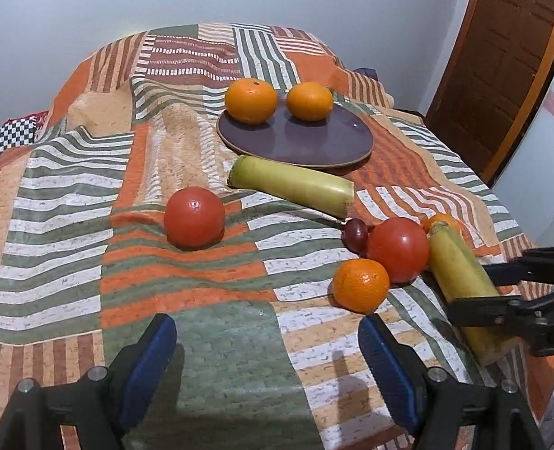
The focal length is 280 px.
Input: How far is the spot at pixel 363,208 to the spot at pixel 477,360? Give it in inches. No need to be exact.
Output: ~7 in
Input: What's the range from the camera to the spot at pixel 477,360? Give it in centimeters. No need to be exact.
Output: Roughly 13 cm from the viewpoint.
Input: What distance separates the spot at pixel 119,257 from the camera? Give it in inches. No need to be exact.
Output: It's about 7 in away.
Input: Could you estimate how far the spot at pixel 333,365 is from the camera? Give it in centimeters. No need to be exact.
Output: Close to 13 cm.
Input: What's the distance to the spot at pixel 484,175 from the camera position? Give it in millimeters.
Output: Its depth is about 1076 mm.
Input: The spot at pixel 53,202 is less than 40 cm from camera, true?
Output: Yes.
